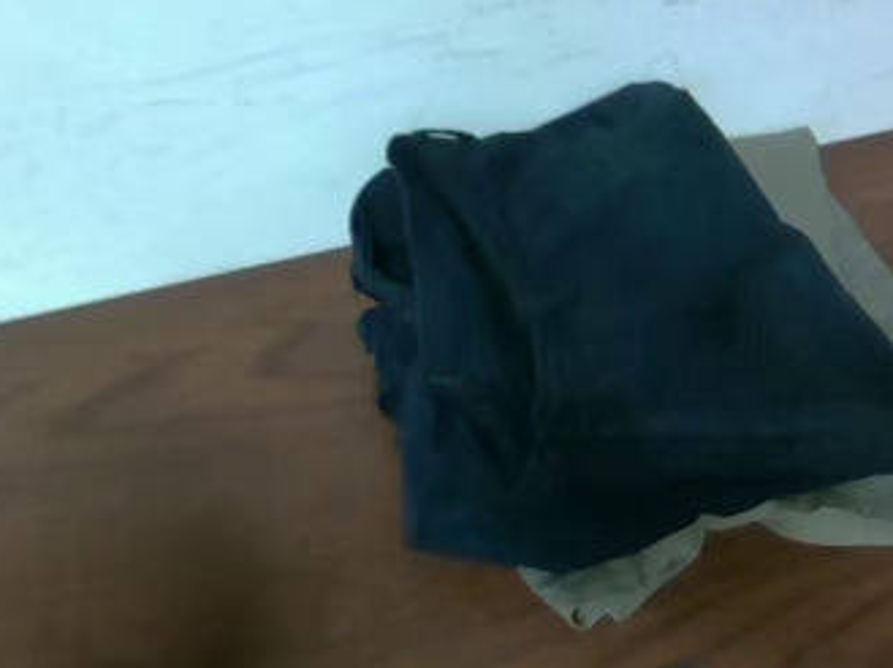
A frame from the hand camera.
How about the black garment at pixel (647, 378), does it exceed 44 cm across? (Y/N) N
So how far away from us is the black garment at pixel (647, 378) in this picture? Maybe 0.427 m.
